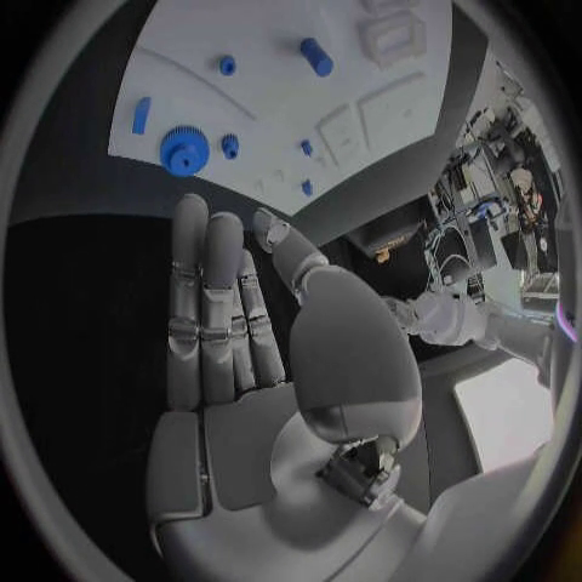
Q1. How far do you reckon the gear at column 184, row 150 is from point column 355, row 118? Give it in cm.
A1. ~22.5 centimeters

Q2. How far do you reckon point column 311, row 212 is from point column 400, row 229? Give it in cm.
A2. ~106.9 centimeters

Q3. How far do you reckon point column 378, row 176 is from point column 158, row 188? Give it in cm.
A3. ~46.0 centimeters

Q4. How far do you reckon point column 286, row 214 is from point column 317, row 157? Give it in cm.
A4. ~16.6 centimeters

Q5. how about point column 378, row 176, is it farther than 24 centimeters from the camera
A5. yep

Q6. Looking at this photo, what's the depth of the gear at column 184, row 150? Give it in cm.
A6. Roughly 13.2 centimeters.

